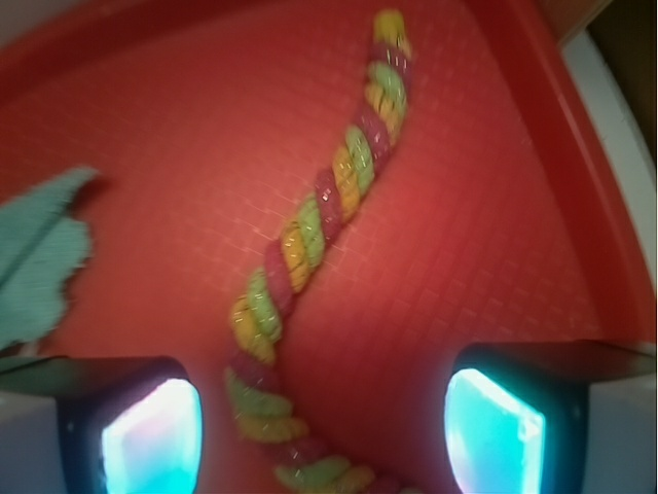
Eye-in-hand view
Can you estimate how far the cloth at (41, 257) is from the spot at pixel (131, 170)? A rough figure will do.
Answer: 5 centimeters.
